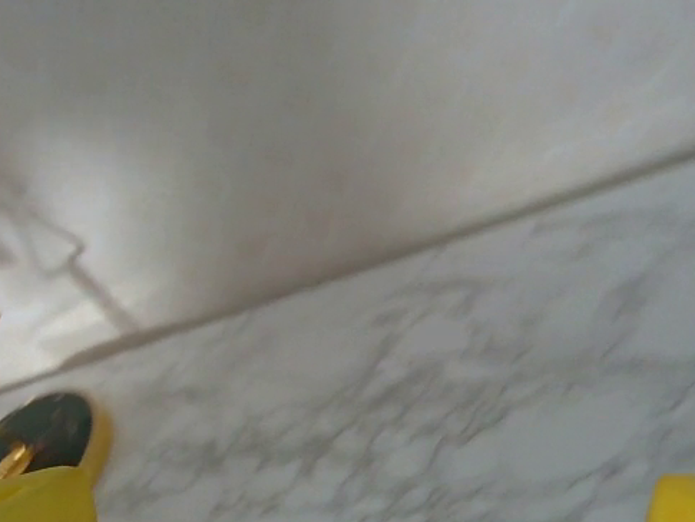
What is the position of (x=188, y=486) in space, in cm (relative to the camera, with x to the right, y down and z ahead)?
(-11.2, 15.9, 39.5)

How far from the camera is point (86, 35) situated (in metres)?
0.382

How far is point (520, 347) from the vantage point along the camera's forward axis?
0.373 metres

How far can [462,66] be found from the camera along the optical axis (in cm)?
40.5

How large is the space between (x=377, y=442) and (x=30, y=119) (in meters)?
0.336

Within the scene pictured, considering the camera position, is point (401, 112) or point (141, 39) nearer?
point (141, 39)

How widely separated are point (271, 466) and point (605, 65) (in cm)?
37.1

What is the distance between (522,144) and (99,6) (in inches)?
12.36

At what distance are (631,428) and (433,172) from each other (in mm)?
242

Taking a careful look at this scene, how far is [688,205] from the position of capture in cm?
41.1

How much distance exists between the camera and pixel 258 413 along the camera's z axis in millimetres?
421

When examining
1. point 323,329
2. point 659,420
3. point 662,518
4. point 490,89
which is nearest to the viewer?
point 662,518

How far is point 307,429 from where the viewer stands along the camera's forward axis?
1.285 ft

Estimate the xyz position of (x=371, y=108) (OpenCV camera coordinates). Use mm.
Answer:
(19, -113, 422)

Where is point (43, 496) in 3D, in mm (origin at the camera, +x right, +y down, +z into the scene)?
(-44, 34, 82)

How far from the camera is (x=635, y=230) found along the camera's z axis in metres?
0.413

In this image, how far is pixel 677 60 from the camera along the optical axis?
0.407 meters

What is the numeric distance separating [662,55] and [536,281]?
188mm

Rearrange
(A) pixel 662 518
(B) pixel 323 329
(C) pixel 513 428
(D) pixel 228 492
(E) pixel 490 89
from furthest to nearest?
1. (B) pixel 323 329
2. (E) pixel 490 89
3. (D) pixel 228 492
4. (C) pixel 513 428
5. (A) pixel 662 518

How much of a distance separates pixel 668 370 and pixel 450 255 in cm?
19.7

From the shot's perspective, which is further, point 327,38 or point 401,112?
point 401,112

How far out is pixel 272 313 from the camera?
0.508 m

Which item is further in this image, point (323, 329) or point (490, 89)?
point (323, 329)
